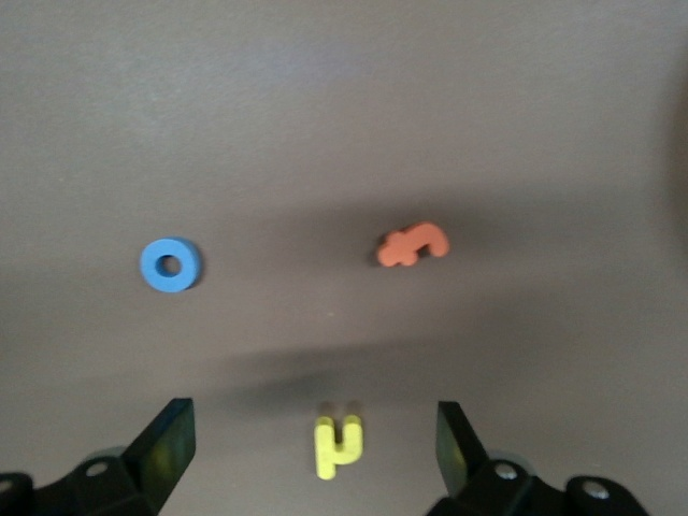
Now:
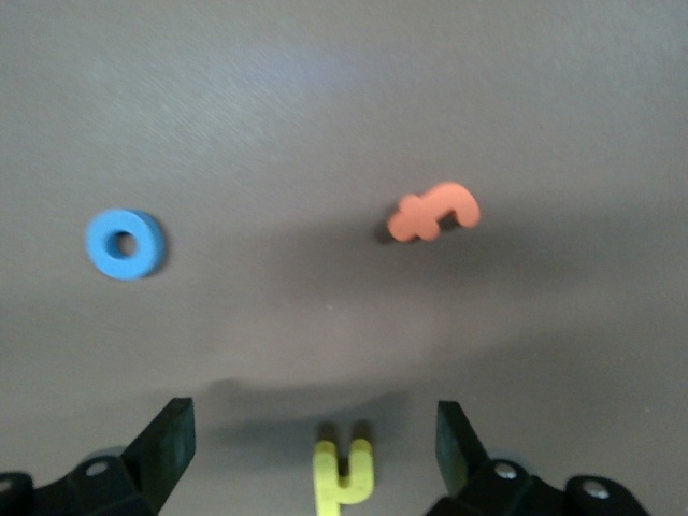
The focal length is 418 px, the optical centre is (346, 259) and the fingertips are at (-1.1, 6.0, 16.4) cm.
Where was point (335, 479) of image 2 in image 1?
[332, 446]
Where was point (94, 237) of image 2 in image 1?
[146, 260]
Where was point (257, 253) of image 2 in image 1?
[275, 272]
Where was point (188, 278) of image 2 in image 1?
[219, 290]
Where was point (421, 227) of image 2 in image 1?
[403, 256]
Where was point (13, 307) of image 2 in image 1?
[74, 312]
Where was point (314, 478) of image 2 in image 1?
[316, 444]
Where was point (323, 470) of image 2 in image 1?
[322, 438]
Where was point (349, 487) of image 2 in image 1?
[343, 451]
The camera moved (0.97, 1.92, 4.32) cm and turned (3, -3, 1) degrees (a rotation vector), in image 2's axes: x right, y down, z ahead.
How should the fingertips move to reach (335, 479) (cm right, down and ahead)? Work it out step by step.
In image 1: (332, 446)
Lens distortion: small
Corrected for the turn = (332, 446) rotated by (-3, 3, -1) degrees = (357, 473)
Shift in x = 357 - 335 = 22 px
Pixels from centre = 357 - 346 = 11 px
Depth = (focal length * move right - pixels from centre * move ahead) / shift = (418 * 0.97 - 11 * 4.32) / 22 = (405.46 - 47.52) / 22 = 357.94 / 22 = 16.3 cm
Right of the camera = (x - centre x) * depth / focal length = (335 - 346) * 16.3 / 418 = -0.4 cm
Down from the camera = (y - centre y) * depth / focal length = (479 - 259) * 16.3 / 418 = 8.6 cm
From the fingertips = (right, down, depth) - fingertips = (-0.4, 8.6, 16.3) - (-1.1, 6.0, 16.4) = (0.7, 2.6, -0.1) cm
Between the fingers? no
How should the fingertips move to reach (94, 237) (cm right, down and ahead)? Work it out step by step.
In image 1: (146, 260)
Lens distortion: small
Corrected for the turn = (146, 260) rotated by (-3, 3, -1) degrees = (172, 285)
Shift in x = 172 - 94 = 78 px
Pixels from centre = 172 - 346 = -174 px
Depth = (focal length * move right - pixels from centre * move ahead) / shift = (418 * 0.97 - (-174) * 4.32) / 78 = (405.46 - (-751.68)) / 78 = 1157.14 / 78 = 14.8 cm
Right of the camera = (x - centre x) * depth / focal length = (94 - 346) * 14.8 / 418 = -8.9 cm
Down from the camera = (y - centre y) * depth / focal length = (237 - 259) * 14.8 / 418 = -0.8 cm
From the fingertips = (right, down, depth) - fingertips = (-8.9, -0.8, 14.8) - (-1.1, 6.0, 16.4) = (-7.8, -6.8, -1.6) cm
Between the fingers? no
